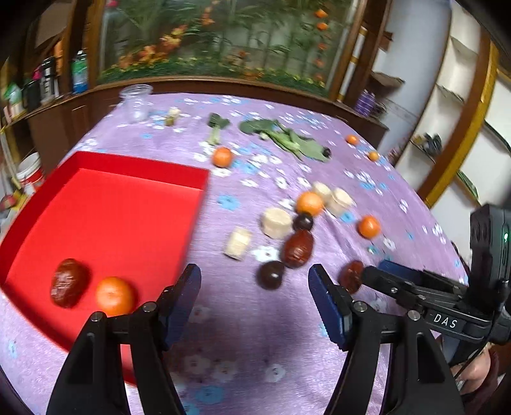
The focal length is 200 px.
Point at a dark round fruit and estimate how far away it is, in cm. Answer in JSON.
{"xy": [270, 273], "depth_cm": 16.9}
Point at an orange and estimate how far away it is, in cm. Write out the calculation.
Position in the image: (309, 202)
Opposite edges: (296, 200), (323, 206)
Apparent span = √((323 - 296)² + (206 - 200)²) = 28 px
Actual span ≈ 3.5 cm
Distance from the camera = focal length · actual span / apparent span = 200 · 3.5 / 28 = 25.0 cm
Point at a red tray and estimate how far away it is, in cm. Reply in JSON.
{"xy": [123, 215], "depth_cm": 19.2}
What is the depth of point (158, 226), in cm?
19.6
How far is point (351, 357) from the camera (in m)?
0.05
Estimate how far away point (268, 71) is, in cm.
111.2
